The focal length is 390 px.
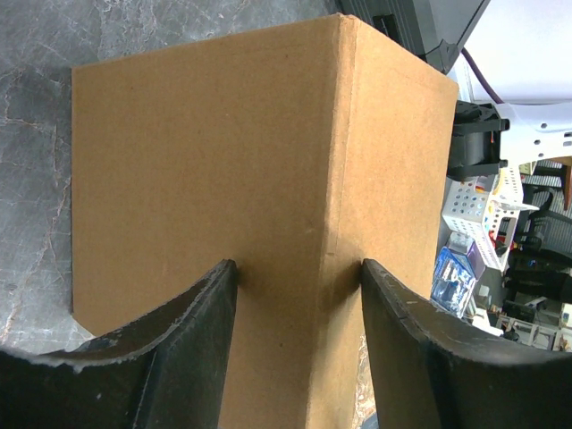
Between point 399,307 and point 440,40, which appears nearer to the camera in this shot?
point 399,307

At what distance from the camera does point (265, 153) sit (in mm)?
131

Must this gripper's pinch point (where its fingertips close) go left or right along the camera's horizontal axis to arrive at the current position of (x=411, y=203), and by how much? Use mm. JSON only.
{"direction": "right", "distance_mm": 49}

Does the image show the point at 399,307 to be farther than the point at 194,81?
No

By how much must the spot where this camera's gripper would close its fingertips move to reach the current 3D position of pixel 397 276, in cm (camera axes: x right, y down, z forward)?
(4.4, 0.8, 1.5)

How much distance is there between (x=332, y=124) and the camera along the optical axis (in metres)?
0.115

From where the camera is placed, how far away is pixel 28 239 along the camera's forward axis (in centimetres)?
23.4

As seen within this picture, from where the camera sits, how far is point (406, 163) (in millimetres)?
153

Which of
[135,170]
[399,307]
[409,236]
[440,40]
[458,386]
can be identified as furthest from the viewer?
[440,40]

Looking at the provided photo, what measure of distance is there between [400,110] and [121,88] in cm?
13.5

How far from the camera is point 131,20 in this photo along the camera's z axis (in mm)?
257

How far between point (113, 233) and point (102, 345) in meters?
0.149

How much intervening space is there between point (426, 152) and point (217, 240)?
0.097m

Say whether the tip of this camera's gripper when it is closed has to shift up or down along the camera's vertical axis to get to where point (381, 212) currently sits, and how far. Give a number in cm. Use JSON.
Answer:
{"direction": "up", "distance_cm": 2.0}

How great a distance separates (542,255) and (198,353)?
4369 millimetres

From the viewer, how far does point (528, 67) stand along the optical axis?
0.680 m

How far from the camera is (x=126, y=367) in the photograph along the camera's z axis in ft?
0.181

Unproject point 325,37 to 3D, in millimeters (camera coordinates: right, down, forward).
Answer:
(12, -52, 114)

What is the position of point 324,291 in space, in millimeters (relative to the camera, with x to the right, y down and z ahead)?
(13, 25, 123)

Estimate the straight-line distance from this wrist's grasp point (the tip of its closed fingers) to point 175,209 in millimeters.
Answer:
59

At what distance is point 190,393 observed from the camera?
8.5 cm

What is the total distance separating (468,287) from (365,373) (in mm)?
782

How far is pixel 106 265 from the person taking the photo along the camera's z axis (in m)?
0.217

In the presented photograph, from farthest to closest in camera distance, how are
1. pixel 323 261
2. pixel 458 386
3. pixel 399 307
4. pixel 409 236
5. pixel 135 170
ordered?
pixel 135 170, pixel 409 236, pixel 323 261, pixel 399 307, pixel 458 386

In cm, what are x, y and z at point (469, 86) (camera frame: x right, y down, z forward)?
(36.4, -25.4, 74.7)

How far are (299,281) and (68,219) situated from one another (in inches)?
7.41

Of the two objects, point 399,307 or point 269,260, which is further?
point 269,260
